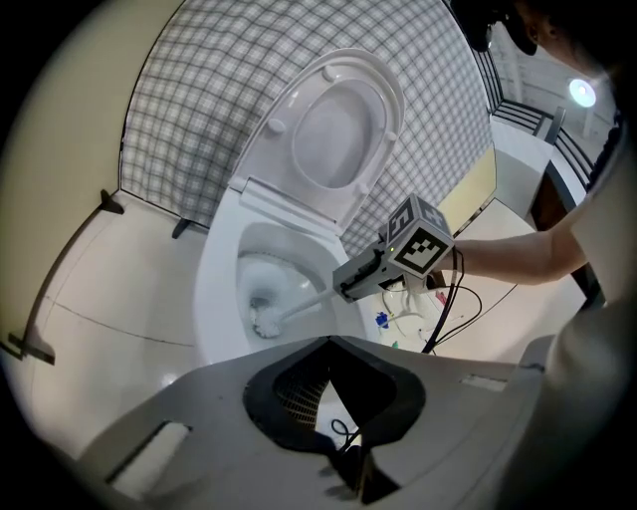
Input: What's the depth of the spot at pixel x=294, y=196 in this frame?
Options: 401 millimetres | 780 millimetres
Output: 401 millimetres
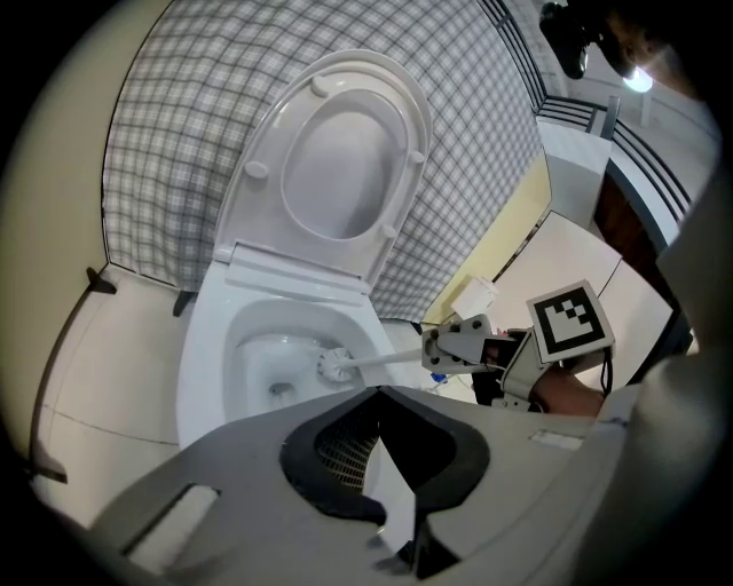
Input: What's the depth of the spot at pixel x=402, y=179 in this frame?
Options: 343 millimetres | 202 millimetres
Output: 343 millimetres
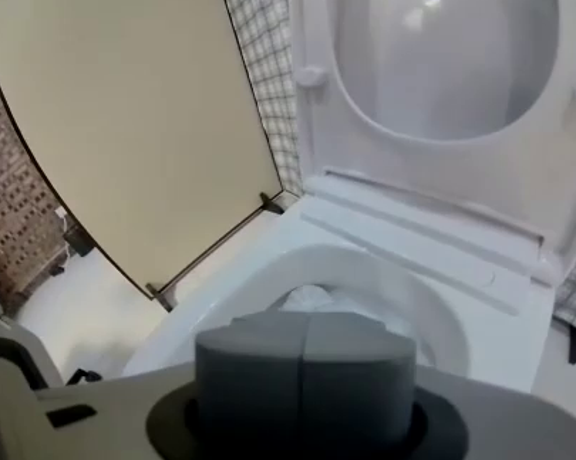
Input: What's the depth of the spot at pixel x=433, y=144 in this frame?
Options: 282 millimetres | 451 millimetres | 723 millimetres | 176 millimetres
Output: 176 millimetres
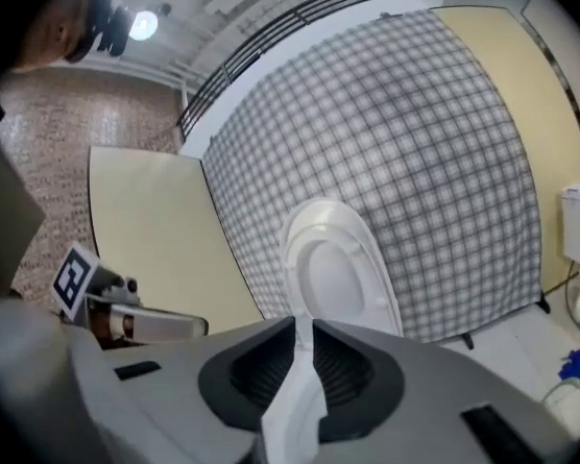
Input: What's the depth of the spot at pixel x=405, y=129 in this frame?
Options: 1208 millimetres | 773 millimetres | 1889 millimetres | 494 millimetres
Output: 494 millimetres
